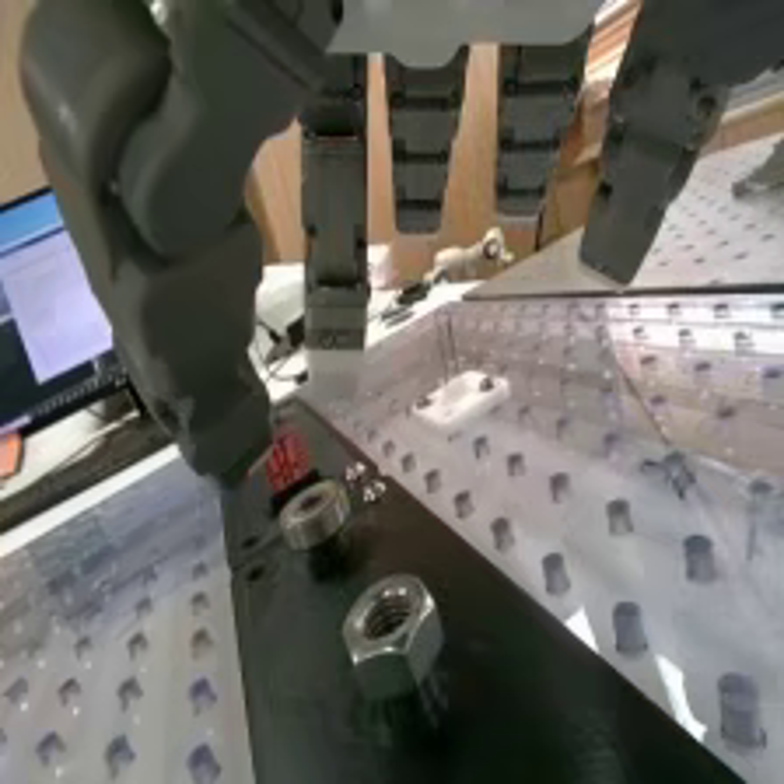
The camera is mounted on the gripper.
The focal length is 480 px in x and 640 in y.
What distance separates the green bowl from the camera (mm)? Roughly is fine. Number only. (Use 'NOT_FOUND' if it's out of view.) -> NOT_FOUND
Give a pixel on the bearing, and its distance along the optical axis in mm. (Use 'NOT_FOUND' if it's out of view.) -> 316,516, 150 mm
